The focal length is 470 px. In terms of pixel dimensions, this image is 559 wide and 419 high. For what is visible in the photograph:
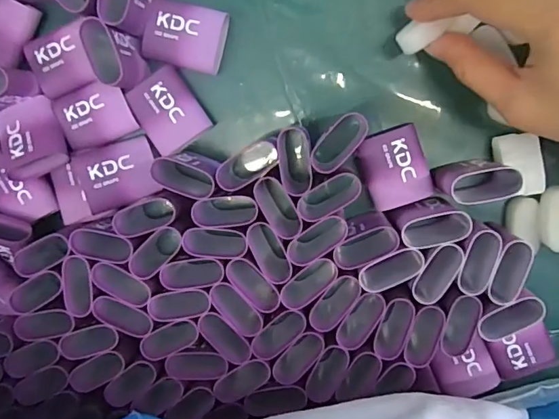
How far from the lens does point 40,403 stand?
0.903 feet

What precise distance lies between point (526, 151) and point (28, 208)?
283 millimetres

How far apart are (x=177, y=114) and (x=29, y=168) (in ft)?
0.287

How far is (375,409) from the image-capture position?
0.690 ft

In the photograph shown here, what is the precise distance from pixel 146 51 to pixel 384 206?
15.7 centimetres

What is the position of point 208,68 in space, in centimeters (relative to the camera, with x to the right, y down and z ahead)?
(-3.9, -7.9, 25.6)

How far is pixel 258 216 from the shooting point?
242 mm

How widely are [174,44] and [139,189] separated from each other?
83 millimetres

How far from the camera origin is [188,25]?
0.249 metres

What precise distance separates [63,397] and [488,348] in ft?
0.803

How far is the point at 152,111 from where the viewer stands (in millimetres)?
261

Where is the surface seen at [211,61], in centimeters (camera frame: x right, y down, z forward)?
(-3.7, -8.2, 25.4)

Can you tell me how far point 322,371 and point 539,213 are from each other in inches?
5.97

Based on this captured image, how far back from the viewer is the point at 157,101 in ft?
0.850

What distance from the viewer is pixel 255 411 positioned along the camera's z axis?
10.39 inches

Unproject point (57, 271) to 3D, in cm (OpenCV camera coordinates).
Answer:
(-12.0, 3.3, 25.9)

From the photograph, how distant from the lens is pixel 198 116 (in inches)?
10.37

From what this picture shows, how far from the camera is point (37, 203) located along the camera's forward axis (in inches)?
11.00
